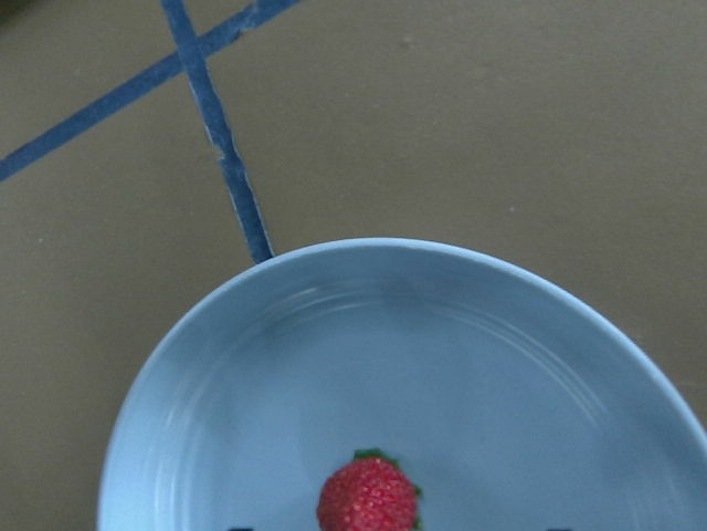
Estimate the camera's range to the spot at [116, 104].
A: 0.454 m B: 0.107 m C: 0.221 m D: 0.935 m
C
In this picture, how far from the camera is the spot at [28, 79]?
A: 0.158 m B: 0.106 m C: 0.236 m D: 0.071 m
C
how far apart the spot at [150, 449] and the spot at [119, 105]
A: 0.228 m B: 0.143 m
B
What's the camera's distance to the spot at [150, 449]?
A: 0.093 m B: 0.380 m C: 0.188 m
C
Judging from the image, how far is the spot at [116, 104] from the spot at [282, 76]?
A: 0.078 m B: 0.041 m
A
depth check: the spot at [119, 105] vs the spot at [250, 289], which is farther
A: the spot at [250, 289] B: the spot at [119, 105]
B
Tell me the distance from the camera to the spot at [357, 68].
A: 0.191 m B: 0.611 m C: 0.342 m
A
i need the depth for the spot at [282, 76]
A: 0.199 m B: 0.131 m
A
